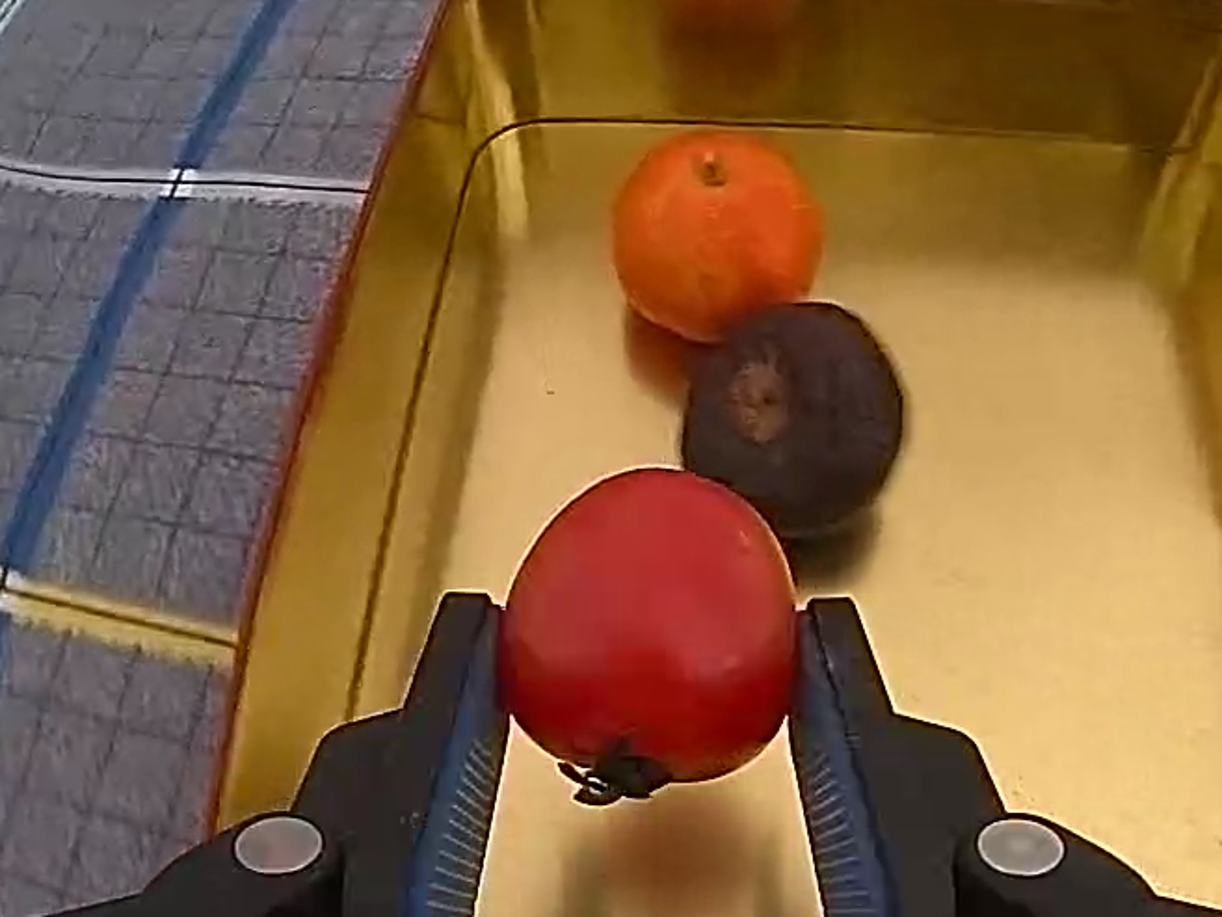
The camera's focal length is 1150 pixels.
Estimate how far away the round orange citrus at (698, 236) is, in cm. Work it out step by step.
Physical size ≈ 3.9 cm
Opposite edges: (616, 278), (804, 183)
Size in pixels = sqrt((804 - 616)^2 + (278 - 183)^2) = 211 px
Distance from the camera = focal length * physical size / size in pixels = 1150 * 3.9 / 211 = 21.3 cm
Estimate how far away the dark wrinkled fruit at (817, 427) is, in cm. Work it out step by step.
Physical size ≈ 3.8 cm
Opposite edges: (709, 344), (888, 481)
Size in pixels = sqrt((888 - 709)^2 + (481 - 344)^2) = 225 px
Distance from the camera = focal length * physical size / size in pixels = 1150 * 3.8 / 225 = 19.4 cm
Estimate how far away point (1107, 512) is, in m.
0.20
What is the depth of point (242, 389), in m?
0.23
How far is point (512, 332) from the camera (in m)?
0.23
